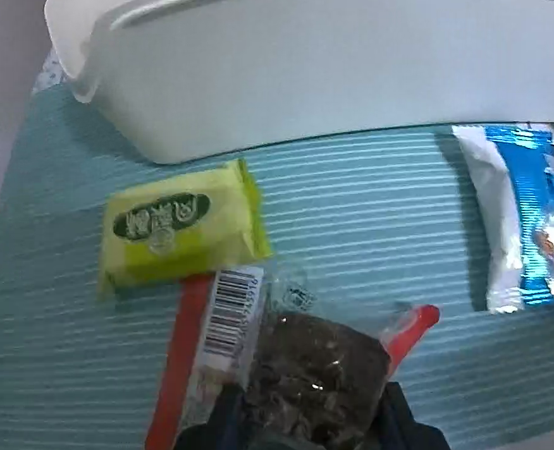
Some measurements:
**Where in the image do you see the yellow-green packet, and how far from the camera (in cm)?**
(181, 227), 13 centimeters

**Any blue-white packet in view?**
Yes.

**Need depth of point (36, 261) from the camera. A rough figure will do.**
Approximately 16 centimeters.

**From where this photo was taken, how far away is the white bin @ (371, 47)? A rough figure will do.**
Approximately 12 centimeters.

